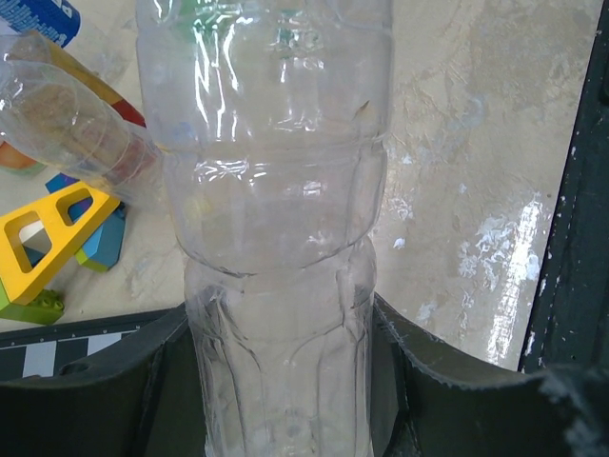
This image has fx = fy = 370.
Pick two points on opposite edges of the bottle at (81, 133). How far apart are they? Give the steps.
True size ≈ 6.0 cm
Edges: (63, 172), (99, 99)
Apparent size = √((99 - 63)² + (172 - 99)²) = 81 px
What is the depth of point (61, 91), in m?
0.241
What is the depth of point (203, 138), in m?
0.072
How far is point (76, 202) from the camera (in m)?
0.368
